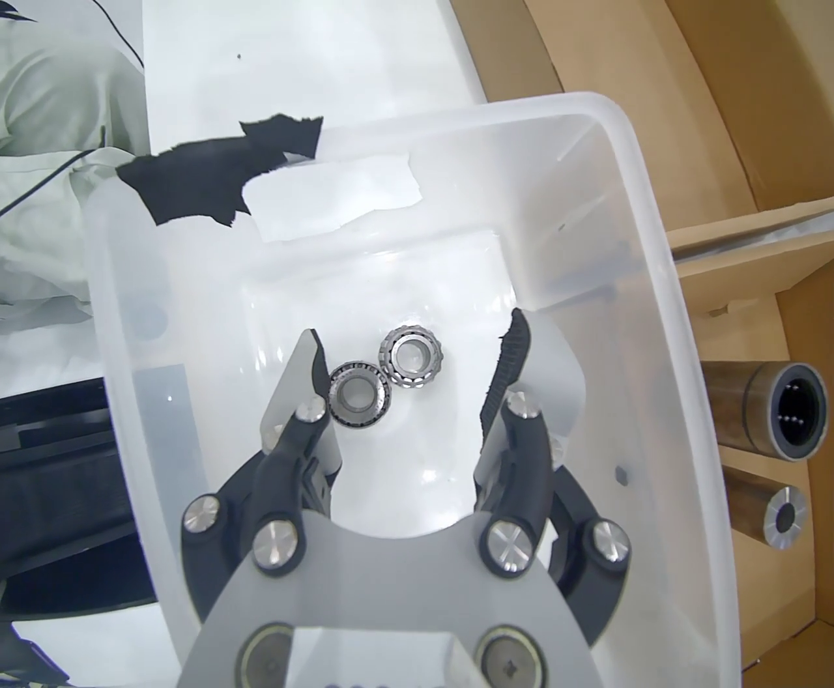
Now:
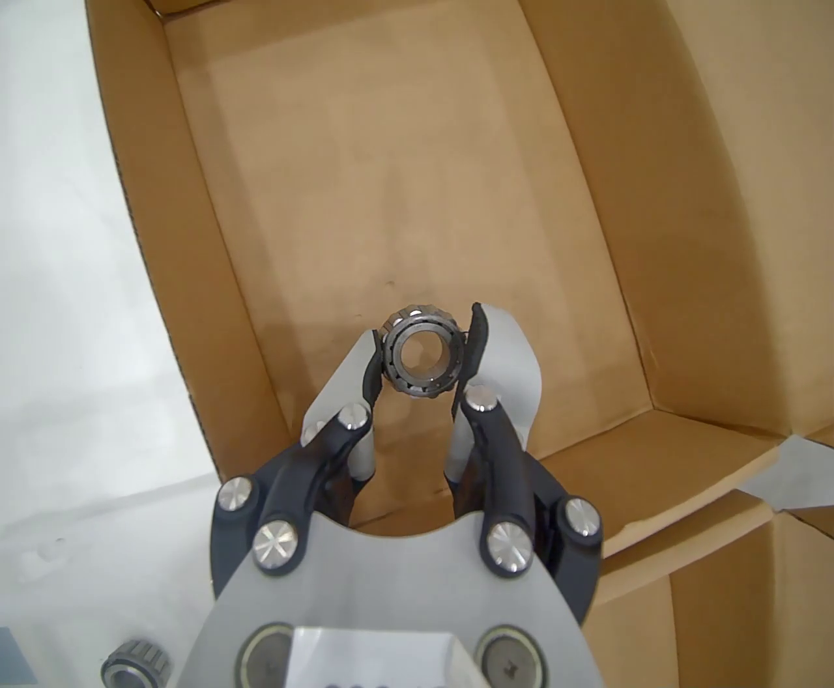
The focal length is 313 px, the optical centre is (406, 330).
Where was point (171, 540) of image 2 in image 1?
[413, 281]
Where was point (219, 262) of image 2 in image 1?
[485, 59]
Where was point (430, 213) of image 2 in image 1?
[611, 64]
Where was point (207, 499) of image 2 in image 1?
[449, 245]
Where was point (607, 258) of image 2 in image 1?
[722, 114]
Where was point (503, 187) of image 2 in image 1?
[654, 59]
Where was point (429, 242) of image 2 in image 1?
[613, 81]
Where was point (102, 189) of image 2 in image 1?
[376, 16]
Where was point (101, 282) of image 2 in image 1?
[372, 75]
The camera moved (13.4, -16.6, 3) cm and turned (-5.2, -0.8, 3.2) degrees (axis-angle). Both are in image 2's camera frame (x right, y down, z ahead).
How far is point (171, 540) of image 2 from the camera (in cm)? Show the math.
In image 1: (413, 281)
Lens distortion: too large to triangulate
Depth by eye ≈ 16.4 cm
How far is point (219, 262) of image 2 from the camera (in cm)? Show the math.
In image 1: (485, 59)
Lens distortion: too large to triangulate
Depth by eye ≈ 14.8 cm
